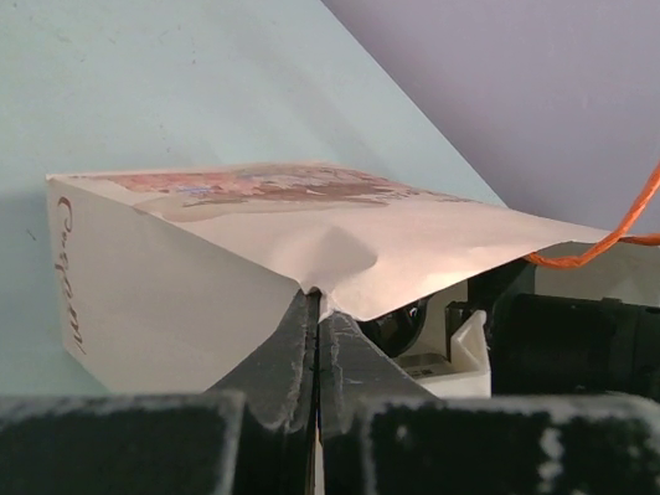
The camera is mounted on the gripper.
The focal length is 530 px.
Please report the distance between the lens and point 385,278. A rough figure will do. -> About 14 centimeters
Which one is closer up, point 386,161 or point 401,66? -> Point 386,161
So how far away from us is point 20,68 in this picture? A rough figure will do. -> About 45 centimeters
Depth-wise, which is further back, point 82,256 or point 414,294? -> Point 82,256
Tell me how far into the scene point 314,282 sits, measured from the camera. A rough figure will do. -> About 14 centimeters
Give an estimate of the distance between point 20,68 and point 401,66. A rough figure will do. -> About 63 centimeters
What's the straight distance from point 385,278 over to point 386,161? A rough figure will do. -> About 57 centimeters
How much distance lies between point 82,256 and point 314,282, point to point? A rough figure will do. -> About 14 centimeters
